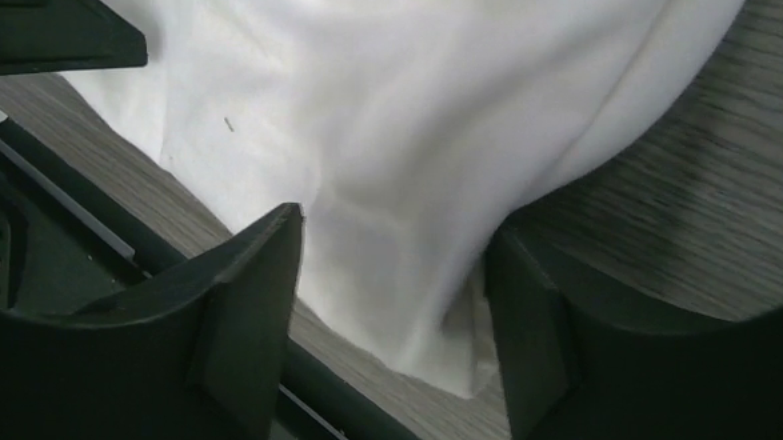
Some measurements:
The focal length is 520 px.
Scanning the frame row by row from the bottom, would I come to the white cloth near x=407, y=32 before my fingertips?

no

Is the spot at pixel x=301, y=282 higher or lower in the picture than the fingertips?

lower

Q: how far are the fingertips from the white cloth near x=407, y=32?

5.3 cm

